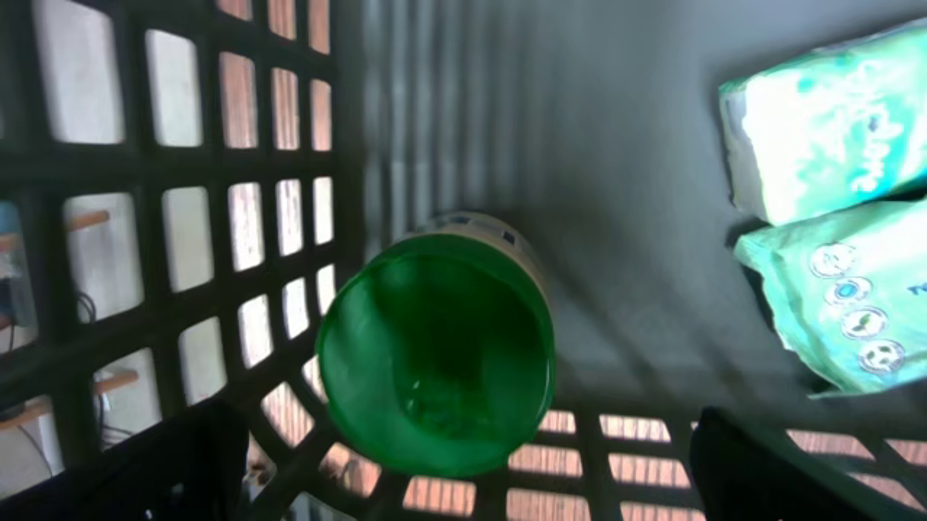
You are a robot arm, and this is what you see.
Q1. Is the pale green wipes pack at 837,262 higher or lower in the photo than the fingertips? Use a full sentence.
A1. The pale green wipes pack at 837,262 is higher in the photo.

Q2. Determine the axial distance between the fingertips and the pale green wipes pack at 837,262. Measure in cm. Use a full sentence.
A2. Ignoring sideways offset, the pale green wipes pack at 837,262 is ahead of the fingertips along the gripper's pointing direction by 7.7 centimetres.

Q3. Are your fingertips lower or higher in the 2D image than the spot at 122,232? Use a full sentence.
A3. The fingertips are lower in the 2D image.

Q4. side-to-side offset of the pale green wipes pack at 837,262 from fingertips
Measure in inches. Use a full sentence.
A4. The off-center distance of the pale green wipes pack at 837,262 from the gripper centerline is 5.2 inches to the right.

